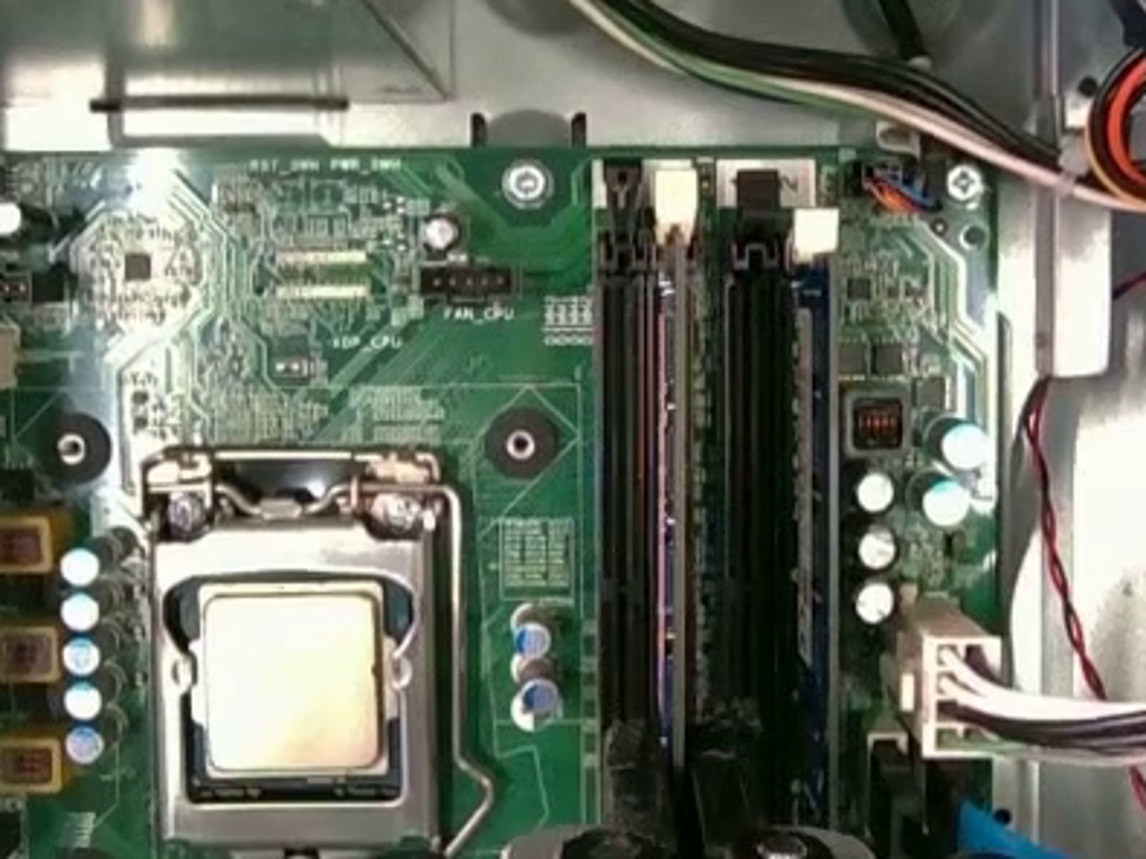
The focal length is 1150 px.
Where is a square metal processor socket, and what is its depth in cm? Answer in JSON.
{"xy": [291, 651], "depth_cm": 18.8}
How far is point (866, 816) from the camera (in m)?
0.18
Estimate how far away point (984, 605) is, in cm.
19.4
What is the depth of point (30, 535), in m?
0.19
